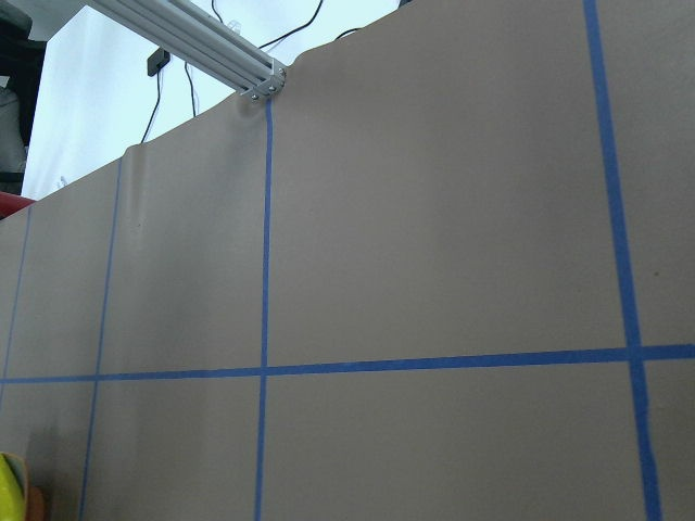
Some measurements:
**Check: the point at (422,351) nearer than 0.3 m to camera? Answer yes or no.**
no

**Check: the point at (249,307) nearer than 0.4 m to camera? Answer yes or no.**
no

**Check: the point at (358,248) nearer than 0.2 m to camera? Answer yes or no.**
no

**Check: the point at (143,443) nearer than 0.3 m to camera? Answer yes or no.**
no

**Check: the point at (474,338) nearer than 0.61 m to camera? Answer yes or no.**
yes

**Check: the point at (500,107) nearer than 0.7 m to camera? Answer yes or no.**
yes

